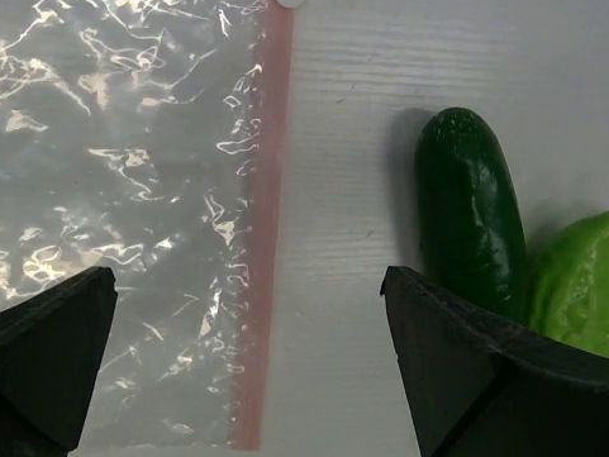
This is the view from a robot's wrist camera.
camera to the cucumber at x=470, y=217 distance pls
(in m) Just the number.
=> 0.237
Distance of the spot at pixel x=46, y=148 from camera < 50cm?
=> yes
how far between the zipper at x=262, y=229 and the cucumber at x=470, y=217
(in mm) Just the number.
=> 101
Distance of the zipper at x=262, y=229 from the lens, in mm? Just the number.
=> 257
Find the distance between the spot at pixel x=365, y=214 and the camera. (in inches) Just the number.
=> 10.5
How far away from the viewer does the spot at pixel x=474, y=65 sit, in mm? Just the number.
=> 257
